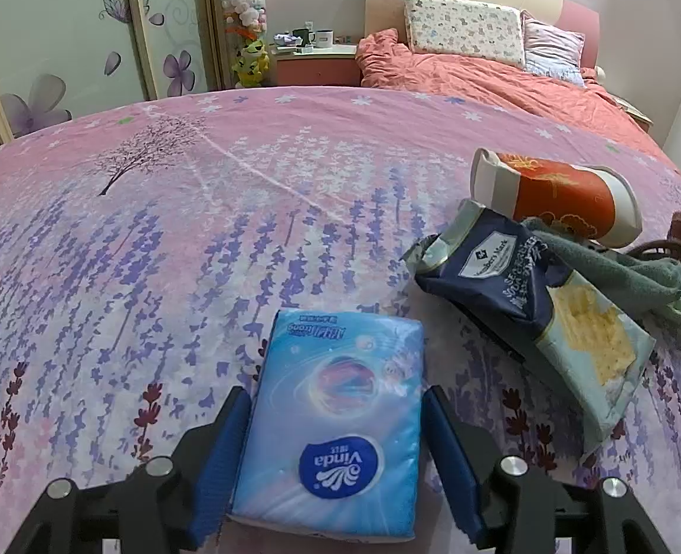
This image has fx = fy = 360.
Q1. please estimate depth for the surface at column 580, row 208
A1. around 147 millimetres

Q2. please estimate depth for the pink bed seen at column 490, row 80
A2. around 1335 millimetres

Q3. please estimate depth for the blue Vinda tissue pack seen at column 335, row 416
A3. around 95 millimetres

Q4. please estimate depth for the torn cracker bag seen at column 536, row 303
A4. around 108 millimetres

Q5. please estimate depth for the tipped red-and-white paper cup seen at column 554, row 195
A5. around 150 millimetres

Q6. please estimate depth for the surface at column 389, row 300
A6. around 155 millimetres

